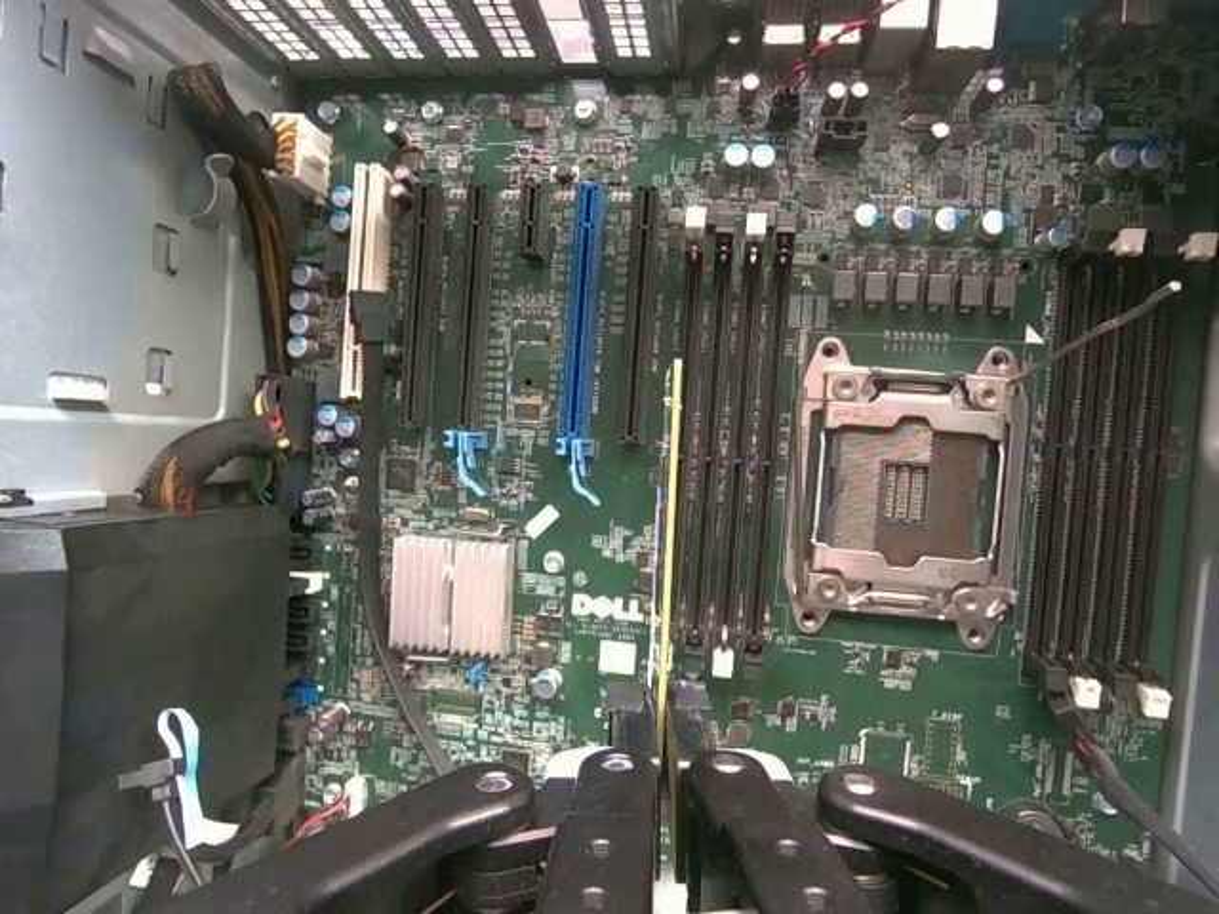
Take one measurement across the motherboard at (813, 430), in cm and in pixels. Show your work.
Actual span ≈ 30.6 cm
Opposite edges: (321, 395), (1192, 457)
Apparent span = √((1192 − 321)² + (457 − 395)²) = 873 px
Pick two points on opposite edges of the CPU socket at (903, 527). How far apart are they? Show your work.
Actual span ≈ 8.4 cm
Opposite edges: (897, 616), (914, 371)
Apparent span = √((914 − 897)² + (616 − 371)²) = 246 px
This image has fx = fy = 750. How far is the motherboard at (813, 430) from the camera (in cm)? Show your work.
Depth = focal length × actual span ÷ apparent span = 750 × 30.6 ÷ 873 = 26.3 cm
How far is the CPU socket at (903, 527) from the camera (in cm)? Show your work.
Depth = focal length × actual span ÷ apparent span = 750 × 8.4 ÷ 246 = 25.6 cm
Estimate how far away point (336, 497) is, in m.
0.291
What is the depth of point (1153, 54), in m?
0.246
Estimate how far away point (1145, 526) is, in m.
0.244
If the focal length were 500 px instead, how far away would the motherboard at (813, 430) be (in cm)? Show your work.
Depth = focal length × actual span ÷ apparent span = 500 × 30.6 ÷ 873 = 17.5 cm
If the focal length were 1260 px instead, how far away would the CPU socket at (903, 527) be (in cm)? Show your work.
Depth = focal length × actual span ÷ apparent span = 1260 × 8.4 ÷ 246 = 43.0 cm
